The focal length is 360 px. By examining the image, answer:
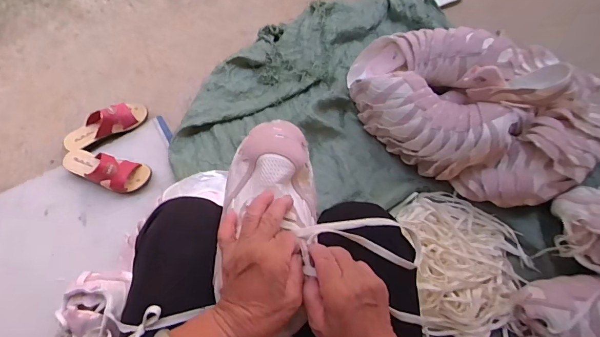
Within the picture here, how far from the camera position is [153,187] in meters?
0.921

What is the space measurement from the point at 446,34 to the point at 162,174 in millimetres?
805

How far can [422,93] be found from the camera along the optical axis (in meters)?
0.894

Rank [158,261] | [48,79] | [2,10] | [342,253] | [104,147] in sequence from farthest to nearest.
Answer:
[2,10]
[48,79]
[104,147]
[158,261]
[342,253]

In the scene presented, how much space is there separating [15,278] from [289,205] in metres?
0.827

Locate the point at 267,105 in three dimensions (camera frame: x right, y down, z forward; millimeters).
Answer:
(-97, -184, 1049)

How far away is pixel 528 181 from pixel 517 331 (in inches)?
12.75

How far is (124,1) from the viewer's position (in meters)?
1.233

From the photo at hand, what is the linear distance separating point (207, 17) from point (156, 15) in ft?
0.621

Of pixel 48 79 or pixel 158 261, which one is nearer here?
pixel 158 261

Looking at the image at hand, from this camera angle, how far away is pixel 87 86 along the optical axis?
1.082 metres

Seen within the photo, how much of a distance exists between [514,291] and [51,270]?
1057 millimetres

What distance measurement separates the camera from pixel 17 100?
103.3cm

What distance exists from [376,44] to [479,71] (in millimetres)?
308

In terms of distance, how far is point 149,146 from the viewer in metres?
0.972

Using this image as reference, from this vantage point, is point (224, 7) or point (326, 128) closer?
point (326, 128)

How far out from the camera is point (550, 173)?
88.2 centimetres

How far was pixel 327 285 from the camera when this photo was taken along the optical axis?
0.327 metres

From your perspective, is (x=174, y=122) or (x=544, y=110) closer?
(x=544, y=110)

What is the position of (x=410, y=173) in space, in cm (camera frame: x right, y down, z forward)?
(28.3, 1.1, 97.1)

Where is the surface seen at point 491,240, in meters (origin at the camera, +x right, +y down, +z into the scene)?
(0.459, 0.173, 0.924)

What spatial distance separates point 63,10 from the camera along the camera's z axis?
1.200m

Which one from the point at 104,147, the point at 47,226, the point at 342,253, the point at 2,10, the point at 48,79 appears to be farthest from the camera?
the point at 2,10
